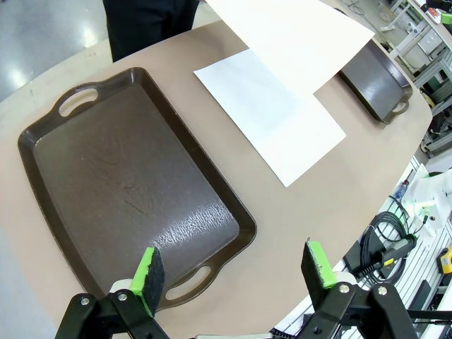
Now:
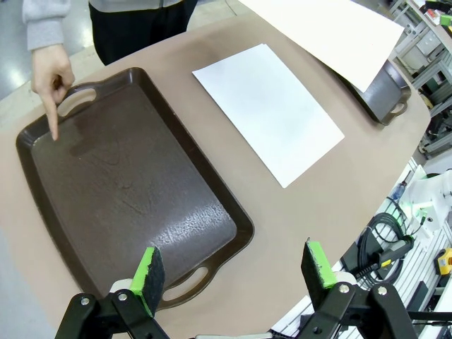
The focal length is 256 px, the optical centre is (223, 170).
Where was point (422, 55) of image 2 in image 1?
[424, 54]
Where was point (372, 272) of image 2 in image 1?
[375, 271]
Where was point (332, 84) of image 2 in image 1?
[335, 84]
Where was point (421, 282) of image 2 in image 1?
[424, 280]
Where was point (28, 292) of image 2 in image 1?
[30, 292]
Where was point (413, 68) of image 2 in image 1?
[414, 67]
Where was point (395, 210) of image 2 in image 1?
[398, 208]
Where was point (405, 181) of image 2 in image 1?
[407, 180]
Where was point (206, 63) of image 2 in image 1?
[207, 63]
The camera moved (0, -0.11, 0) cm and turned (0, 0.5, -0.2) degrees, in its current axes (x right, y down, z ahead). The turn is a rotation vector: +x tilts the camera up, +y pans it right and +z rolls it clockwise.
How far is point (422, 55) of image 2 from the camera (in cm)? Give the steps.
In image 1: (424, 54)
Lens distortion: too large to triangulate
Depth ≈ 263.0 cm
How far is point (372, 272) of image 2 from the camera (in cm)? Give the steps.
In image 1: (375, 271)
Lens distortion: too large to triangulate
Depth ≈ 60.1 cm
